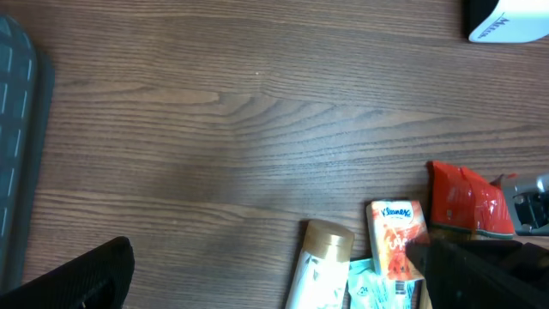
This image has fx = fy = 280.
depth of the point at x=341, y=224:
31 centimeters
Distance (the point at x=277, y=182, the point at x=478, y=183):
21 centimeters
the point at x=382, y=260 depth (from camera):
27 centimeters
